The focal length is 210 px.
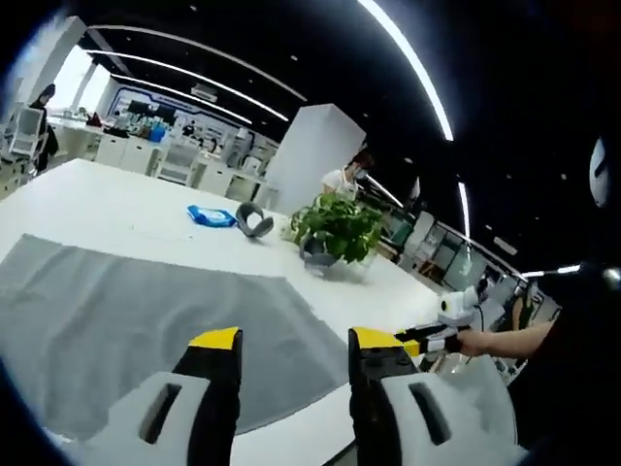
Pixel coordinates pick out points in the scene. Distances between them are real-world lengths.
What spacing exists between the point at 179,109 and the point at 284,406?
6.818 m

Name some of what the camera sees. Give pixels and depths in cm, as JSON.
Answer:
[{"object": "white pillar", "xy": [306, 156], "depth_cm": 329.6}]

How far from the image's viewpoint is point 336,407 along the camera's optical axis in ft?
0.749

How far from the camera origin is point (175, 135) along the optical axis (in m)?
2.513

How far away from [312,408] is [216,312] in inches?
8.86

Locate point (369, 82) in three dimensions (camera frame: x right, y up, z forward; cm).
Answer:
(96.2, 221.8, 223.4)

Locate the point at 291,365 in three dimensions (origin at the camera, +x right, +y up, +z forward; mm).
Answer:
(-18, -209, 284)

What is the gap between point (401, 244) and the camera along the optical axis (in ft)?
6.451

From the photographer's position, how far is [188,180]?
2.331m

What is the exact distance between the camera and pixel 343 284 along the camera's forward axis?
2.390 feet

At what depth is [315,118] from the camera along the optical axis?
3355mm

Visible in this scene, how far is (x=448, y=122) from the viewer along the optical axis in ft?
5.608

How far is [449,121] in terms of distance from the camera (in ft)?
5.634

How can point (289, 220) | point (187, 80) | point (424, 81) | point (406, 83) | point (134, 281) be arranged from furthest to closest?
point (187, 80) → point (406, 83) → point (424, 81) → point (289, 220) → point (134, 281)

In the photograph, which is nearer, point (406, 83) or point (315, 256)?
point (315, 256)

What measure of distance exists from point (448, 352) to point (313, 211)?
70.3 cm

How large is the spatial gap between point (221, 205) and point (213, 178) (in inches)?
75.28

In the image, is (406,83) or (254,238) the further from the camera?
(406,83)
